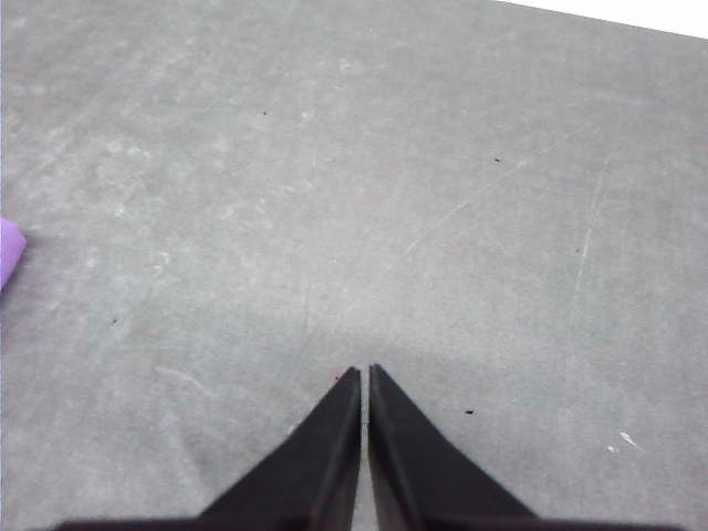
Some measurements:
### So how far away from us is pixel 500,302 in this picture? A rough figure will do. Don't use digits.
three hundred seventy-nine millimetres

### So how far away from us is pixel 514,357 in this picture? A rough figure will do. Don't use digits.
three hundred fifty-four millimetres

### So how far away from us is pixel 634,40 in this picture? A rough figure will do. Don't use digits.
six hundred four millimetres

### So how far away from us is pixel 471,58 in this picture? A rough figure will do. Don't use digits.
five hundred fifty-six millimetres

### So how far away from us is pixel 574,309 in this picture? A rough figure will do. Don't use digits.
three hundred eighty-one millimetres

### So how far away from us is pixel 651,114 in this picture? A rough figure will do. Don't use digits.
five hundred twenty-three millimetres

